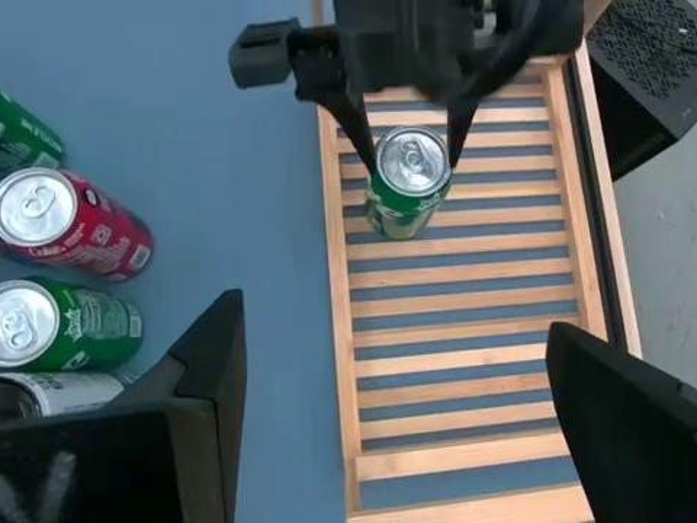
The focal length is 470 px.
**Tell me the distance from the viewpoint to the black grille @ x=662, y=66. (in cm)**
78.5 centimetres

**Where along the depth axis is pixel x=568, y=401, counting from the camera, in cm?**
9.2 centimetres

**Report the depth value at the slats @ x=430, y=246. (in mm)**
444 millimetres

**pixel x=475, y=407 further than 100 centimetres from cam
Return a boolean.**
false

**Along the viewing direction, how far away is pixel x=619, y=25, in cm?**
79.6 centimetres

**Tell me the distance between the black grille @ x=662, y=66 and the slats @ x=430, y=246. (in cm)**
67.4 centimetres

